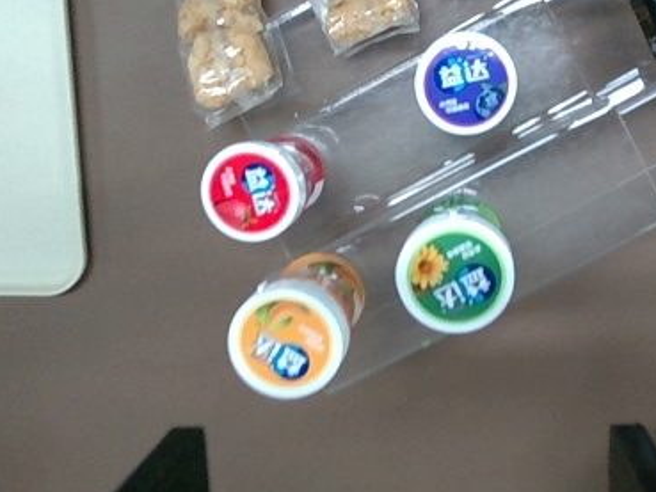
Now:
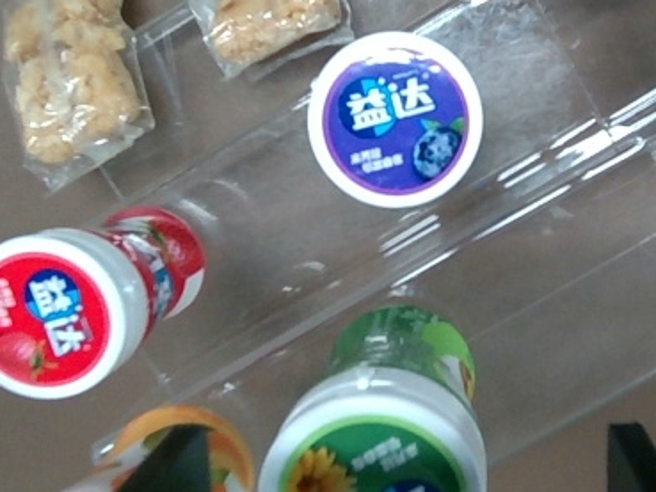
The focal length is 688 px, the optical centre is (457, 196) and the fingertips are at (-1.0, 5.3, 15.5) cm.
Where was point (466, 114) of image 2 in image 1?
[507, 81]
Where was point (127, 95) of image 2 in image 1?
[267, 62]
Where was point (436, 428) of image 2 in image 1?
[491, 238]
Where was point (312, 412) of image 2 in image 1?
[425, 227]
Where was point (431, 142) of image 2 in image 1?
[486, 97]
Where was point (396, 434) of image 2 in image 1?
[470, 239]
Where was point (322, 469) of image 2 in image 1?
[431, 256]
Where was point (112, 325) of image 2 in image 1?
[291, 198]
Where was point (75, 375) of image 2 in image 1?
[267, 227]
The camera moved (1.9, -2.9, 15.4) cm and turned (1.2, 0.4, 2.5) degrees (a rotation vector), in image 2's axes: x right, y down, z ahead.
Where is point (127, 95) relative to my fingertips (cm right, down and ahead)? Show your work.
Match in image 1: (267, 62)
Lens distortion: small
Corrected for the turn = (267, 62) rotated by (-1.2, -0.4, -2.5) degrees = (257, 85)
Disparity in x = 257 - 127 = 130 px
Pixels from centre = 257 - 457 = -200 px
Depth = (focal length * move right - pixels from centre * move ahead) / disparity = (688 * 1.9 - (-200) * 15.4) / 130 = (1307.2 - (-3080)) / 130 = 4387.2 / 130 = 33.7 cm
Right of the camera ~ -16.4 cm
Down from the camera ~ -5.0 cm
From the fingertips = (right, down, depth) - fingertips = (-16.4, -5.0, 33.7) - (-1.0, 5.3, 15.5) = (-15.4, -10.3, 18.2) cm
Is that point where the fingertips would close? no
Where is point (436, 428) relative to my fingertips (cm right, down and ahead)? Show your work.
Match in image 1: (491, 238)
Lens distortion: small
Corrected for the turn = (491, 238) rotated by (-1.2, -0.4, -2.5) degrees = (488, 251)
Disparity in y = 251 - 428 = -177 px
Pixels from centre = 251 - 196 = 55 px
Depth = (focal length * move down - pixels from centre * move ahead) / disparity = (688 * (-2.9) - 55 * 15.4) / (-177) = (-1995.2 - 847) / (-177) = -2842.2 / (-177) = 16.1 cm
Right of the camera = (x - centre x) * depth / focal length = (436 - 457) * 16.1 / 688 = -0.5 cm
Down from the camera = (y - centre y) * depth / focal length = (428 - 196) * 16.1 / 688 = 5.4 cm
From the fingertips = (right, down, depth) - fingertips = (-0.5, 5.4, 16.1) - (-1.0, 5.3, 15.5) = (0.5, 0.1, 0.6) cm
Is that point where the fingertips would close? maybe
